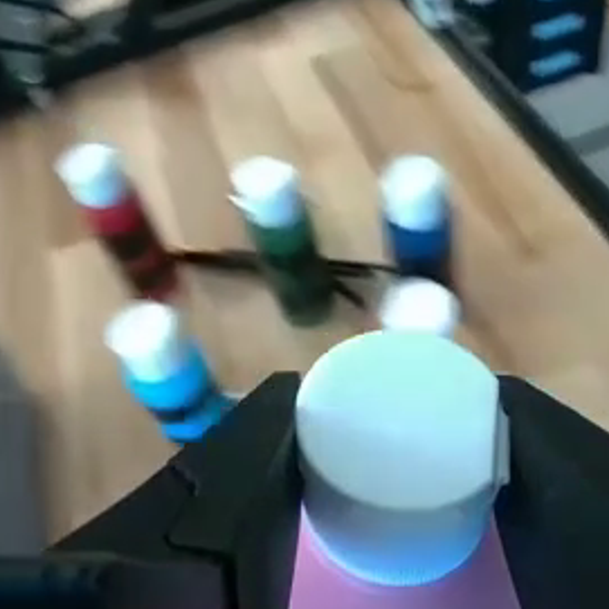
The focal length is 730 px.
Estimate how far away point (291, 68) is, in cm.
57.1
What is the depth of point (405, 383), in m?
0.093
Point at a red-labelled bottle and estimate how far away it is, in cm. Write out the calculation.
Pixel: (91, 165)
Edge pixels: (97, 235), (143, 208)
Span in the image = sqrt((143 - 97)^2 + (235 - 208)^2) = 53 px
Physical span: about 2.9 cm
Depth = focal length * physical span / span in the image = 730 * 2.9 / 53 = 39.9 cm
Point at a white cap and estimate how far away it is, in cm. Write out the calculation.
Pixel: (414, 178)
Edge pixels: (414, 156), (414, 228)
Span in the image = 228 - 156 = 72 px
Physical span: about 3.2 cm
Depth = focal length * physical span / span in the image = 730 * 3.2 / 72 = 32.4 cm
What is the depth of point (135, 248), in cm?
40.7
